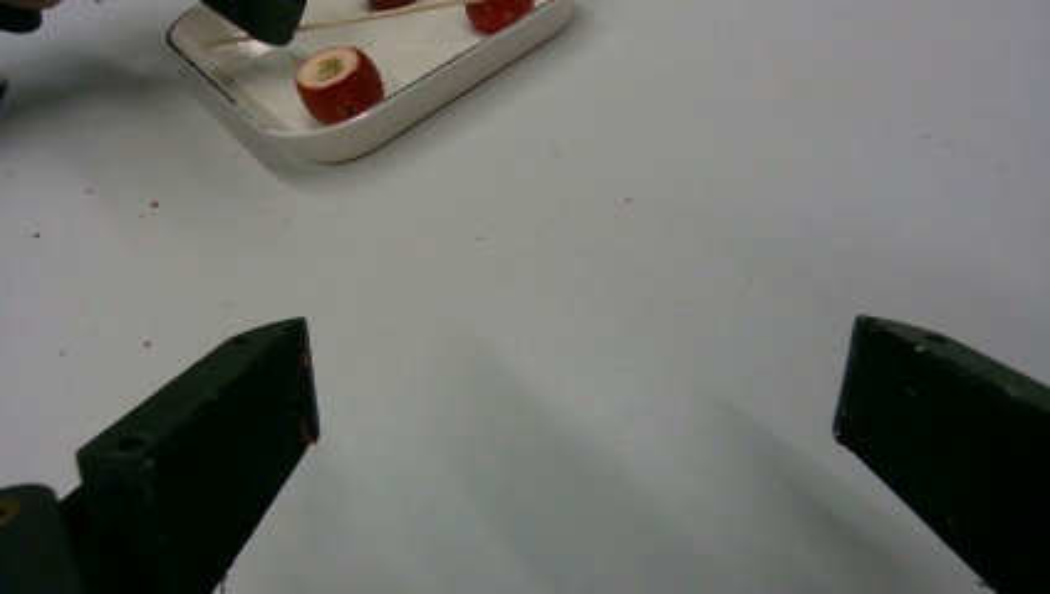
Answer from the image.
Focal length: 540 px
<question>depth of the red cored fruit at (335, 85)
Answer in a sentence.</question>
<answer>The photo places the red cored fruit at (335, 85) at a depth of 18.8 cm.</answer>
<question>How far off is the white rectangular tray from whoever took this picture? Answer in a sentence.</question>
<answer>The photo places the white rectangular tray at a depth of 22.5 cm.</answer>
